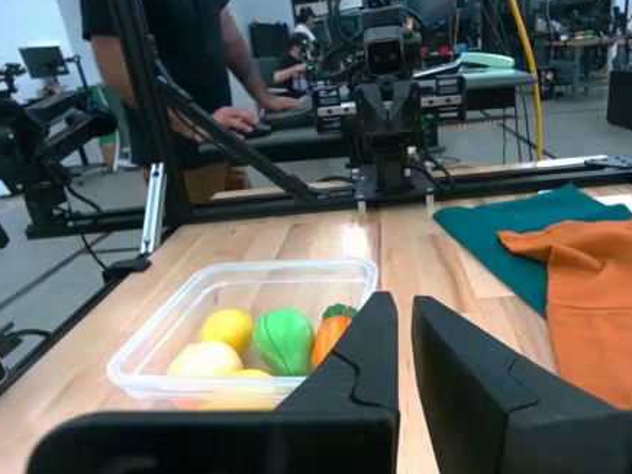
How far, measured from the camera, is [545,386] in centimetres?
6.4

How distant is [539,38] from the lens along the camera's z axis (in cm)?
447.8

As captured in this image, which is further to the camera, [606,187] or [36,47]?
[36,47]

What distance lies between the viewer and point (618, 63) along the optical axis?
4026 mm

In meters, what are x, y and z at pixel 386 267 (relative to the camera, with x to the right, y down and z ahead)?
(0.083, 0.036, 0.551)

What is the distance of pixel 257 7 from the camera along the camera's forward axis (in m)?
4.935

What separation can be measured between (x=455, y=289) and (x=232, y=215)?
42.8cm

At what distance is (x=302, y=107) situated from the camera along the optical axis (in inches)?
48.91

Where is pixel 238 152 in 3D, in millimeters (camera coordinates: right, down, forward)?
(-121, -133, 755)

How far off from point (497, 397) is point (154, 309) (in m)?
0.521

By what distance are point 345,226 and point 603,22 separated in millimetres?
4885

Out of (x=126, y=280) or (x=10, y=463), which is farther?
(x=126, y=280)

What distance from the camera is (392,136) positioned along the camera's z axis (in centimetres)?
72.8

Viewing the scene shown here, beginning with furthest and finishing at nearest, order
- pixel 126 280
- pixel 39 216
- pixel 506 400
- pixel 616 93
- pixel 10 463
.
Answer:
pixel 616 93 > pixel 39 216 > pixel 126 280 > pixel 10 463 > pixel 506 400

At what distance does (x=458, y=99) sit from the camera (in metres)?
0.555

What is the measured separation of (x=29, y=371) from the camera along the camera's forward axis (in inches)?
18.00

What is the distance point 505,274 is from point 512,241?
0.068 metres
